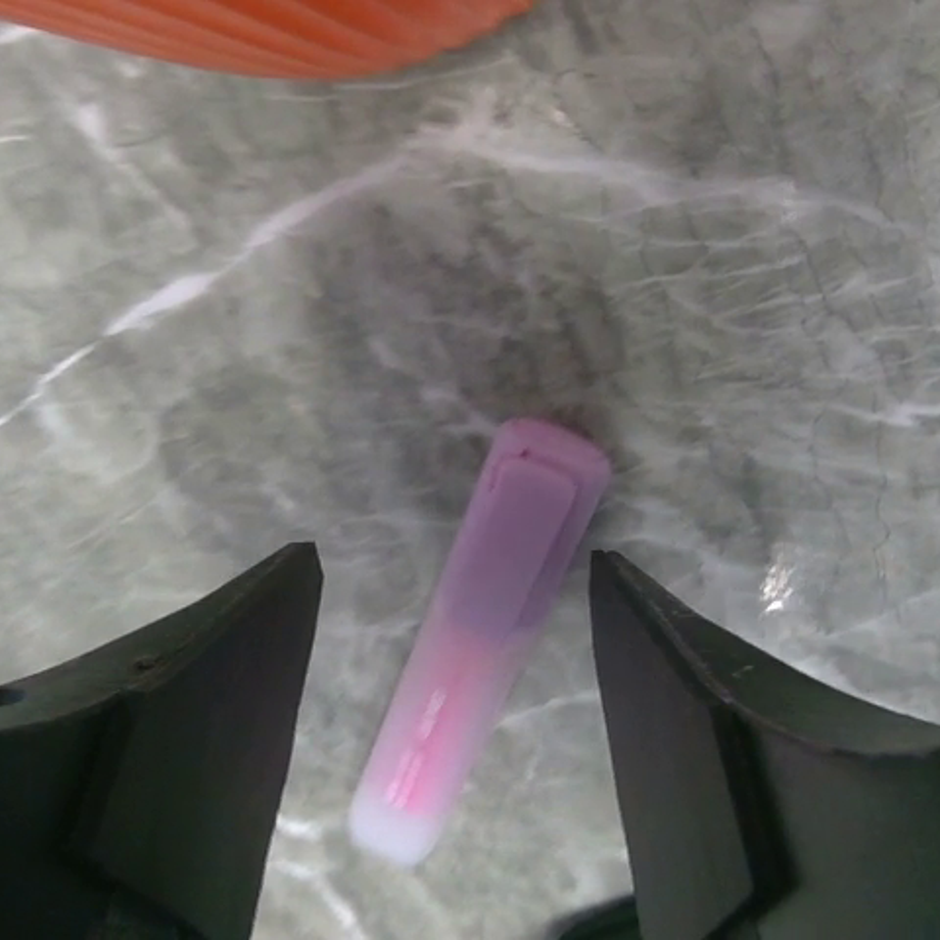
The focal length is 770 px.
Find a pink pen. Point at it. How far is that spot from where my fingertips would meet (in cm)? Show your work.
Where the fingertips would meet: pixel (452, 566), depth ≈ 14.9 cm
Pink pen: pixel (545, 478), depth ≈ 15.7 cm
Ahead = object depth − fingertip depth = 15.7 − 14.9 = 0.8 cm
Right of the fingertips ≈ 1.9 cm
Down from the fingertips ≈ -1.7 cm
Total distance = √(ahead² + right² + down²) = √(0.8² + 1.9² + (-1.7)²) = 2.7 cm
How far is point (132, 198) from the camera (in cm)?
16.6
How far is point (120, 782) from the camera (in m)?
0.069
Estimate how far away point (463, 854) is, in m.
0.200
